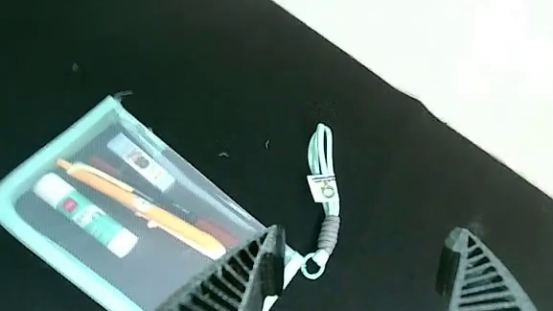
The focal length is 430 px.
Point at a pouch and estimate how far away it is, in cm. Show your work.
Pixel: (106, 208)
Edge pixels: (69, 280), (177, 155)
Span in the image = sqrt((177 - 69)^2 + (280 - 155)^2) = 165 px
True span ≈ 13.3 cm
Distance = focal length * true span / span in the image = 430 * 13.3 / 165 = 34.7 cm
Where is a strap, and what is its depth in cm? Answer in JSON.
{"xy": [325, 179], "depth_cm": 44.1}
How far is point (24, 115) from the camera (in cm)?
35.7
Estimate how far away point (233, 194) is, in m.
0.40
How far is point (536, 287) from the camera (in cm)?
50.4
